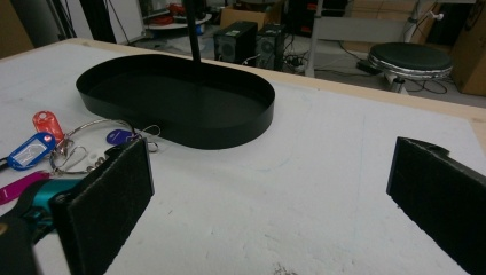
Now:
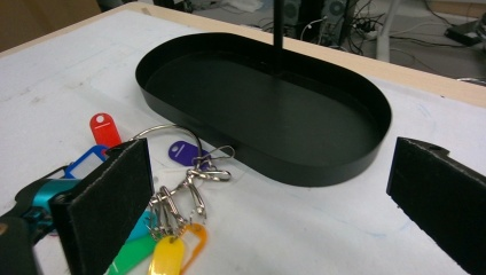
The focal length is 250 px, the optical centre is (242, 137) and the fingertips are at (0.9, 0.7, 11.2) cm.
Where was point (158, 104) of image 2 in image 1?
[99, 105]
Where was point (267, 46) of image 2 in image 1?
[189, 61]
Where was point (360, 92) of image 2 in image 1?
[258, 88]
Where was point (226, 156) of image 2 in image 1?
[154, 135]
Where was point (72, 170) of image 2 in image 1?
[15, 155]
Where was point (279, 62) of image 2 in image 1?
[199, 73]
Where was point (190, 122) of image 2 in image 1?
[127, 114]
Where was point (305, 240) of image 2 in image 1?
[213, 179]
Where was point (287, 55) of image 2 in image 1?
[205, 67]
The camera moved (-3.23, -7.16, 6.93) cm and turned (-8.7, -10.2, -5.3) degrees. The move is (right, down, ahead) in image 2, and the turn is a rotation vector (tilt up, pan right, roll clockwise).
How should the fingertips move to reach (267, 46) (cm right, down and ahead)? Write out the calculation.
In image 1: (189, 61)
Lens distortion: small
Corrected for the turn = (189, 61) rotated by (8.7, 10.2, 5.3) degrees = (242, 16)
Shift in y = 16 − 46 = -30 px
Pixels from centre = 16 − 137 = -121 px
Depth = (focal length × move down − pixels from centre × move ahead) ÷ shift = (250 × (-7.16) − (-121) × 6.93) ÷ (-30) = (-1790 − (-838.53)) ÷ (-30) = -951.47 ÷ (-30) = 31.7 cm
Right of the camera = (x − centre x) × depth ÷ focal length = (267 − 242) × 31.7 ÷ 250 = 3.2 cm
Down from the camera = (y − centre y) × depth ÷ focal length = (46 − 137) × 31.7 ÷ 250 = -11.5 cm
From the fingertips = (right, down, depth) − fingertips = (3.2, -11.5, 31.7) − (0.9, 0.7, 11.2) = (2.3, -12.2, 20.5) cm
Between the fingers? no
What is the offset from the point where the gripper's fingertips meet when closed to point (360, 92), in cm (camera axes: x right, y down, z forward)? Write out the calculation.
In image 1: (258, 88)
Lens distortion: small
Corrected for the turn = (258, 88) rotated by (8.7, 10.2, 5.3) degrees = (312, 49)
Shift in x = 312 − 360 = -48 px
Pixels from centre = 312 − 242 = 70 px
Depth = (focal length × move right − pixels from centre × move ahead) ÷ shift = (250 × (-3.23) − 70 × 6.93) ÷ (-48) = (-807.5 − 485.1) ÷ (-48) = -1292.6 ÷ (-48) = 26.9 cm
Right of the camera = (x − centre x) × depth ÷ focal length = (360 − 242) × 26.9 ÷ 250 = 12.7 cm
Down from the camera = (y − centre y) × depth ÷ focal length = (92 − 137) × 26.9 ÷ 250 = -4.8 cm
From the fingertips = (right, down, depth) − fingertips = (12.7, -4.8, 26.9) − (0.9, 0.7, 11.2) = (11.8, -5.5, 15.7) cm
Between the fingers? no
